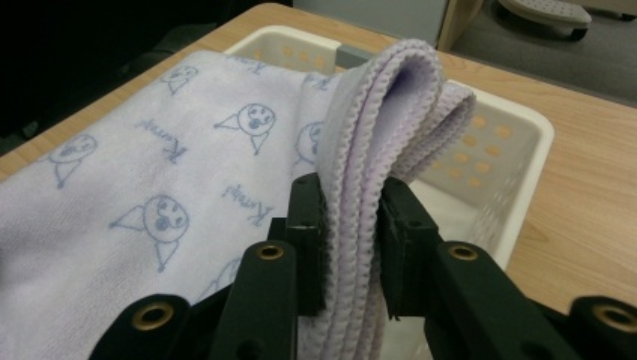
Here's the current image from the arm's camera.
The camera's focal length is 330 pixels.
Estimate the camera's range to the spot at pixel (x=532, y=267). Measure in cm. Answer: 21.1
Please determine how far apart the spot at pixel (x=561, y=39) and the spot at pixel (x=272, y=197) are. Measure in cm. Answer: 180.5
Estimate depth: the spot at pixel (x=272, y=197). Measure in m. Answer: 0.121
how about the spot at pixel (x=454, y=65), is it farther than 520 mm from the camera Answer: No
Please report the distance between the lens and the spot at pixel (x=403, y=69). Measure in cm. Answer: 9.1
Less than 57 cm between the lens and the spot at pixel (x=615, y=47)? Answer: No
